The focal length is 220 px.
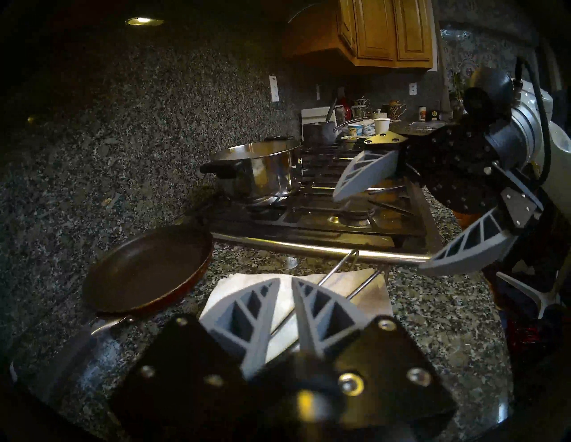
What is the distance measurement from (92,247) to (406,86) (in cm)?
247.9

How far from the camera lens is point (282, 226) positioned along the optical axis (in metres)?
0.374

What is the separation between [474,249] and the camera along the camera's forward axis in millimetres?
104

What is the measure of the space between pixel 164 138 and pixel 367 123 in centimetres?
112.0

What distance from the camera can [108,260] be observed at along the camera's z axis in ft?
1.074

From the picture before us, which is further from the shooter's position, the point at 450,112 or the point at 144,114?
the point at 450,112

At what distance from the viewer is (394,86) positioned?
1.863 metres

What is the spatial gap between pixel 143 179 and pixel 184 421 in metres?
0.507

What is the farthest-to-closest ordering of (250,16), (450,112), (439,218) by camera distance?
(450,112) → (250,16) → (439,218)

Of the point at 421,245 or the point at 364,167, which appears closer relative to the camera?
the point at 364,167

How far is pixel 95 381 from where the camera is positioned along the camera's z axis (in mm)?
178

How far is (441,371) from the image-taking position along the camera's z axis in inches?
6.46

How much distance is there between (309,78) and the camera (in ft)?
4.547

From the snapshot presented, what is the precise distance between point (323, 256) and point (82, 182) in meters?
0.436

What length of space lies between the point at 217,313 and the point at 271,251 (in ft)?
0.920

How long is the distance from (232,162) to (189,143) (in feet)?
0.880

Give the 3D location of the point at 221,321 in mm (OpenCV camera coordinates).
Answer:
(-25, 39, 82)

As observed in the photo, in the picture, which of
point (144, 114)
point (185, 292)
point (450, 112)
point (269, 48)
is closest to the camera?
point (185, 292)

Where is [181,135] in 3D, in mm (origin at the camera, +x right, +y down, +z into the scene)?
(-261, -220, 521)

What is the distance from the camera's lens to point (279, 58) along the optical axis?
96.9cm

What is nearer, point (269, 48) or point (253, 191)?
point (253, 191)

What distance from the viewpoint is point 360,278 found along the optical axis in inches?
8.23

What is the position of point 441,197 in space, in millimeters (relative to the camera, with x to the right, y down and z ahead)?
(141, -22, 181)
